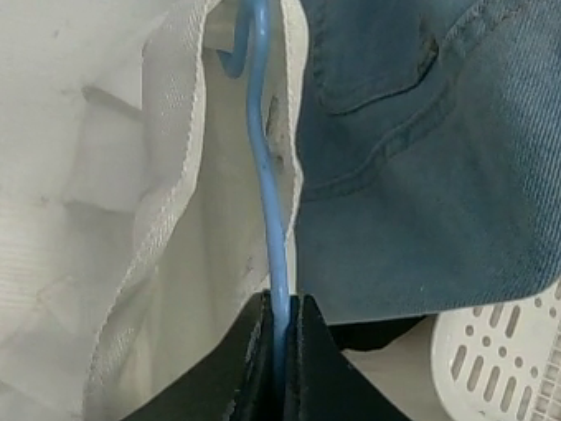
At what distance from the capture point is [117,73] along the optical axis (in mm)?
482

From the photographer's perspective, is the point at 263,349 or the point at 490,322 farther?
the point at 490,322

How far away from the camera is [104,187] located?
0.46m

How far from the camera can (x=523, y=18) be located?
159 millimetres

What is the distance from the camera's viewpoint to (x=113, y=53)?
484mm

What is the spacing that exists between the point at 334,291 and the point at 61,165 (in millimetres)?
266

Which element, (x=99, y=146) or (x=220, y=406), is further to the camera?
(x=99, y=146)

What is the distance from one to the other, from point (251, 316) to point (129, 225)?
348 mm

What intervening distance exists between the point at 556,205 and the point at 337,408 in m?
0.10

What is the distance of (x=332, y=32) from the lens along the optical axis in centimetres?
30.4

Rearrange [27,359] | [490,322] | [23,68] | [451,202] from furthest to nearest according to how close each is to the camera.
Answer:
[490,322] → [23,68] → [27,359] → [451,202]

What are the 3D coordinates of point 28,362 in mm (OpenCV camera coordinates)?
(-158, 96, 411)

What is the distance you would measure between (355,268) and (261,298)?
0.11m

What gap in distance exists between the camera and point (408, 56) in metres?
0.23

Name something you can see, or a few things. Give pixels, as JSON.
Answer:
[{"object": "white garment", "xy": [182, 212]}]

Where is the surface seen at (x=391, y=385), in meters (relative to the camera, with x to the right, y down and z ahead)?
(0.070, 0.110, 0.402)

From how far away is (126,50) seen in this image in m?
0.49

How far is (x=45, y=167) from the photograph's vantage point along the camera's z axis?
446mm
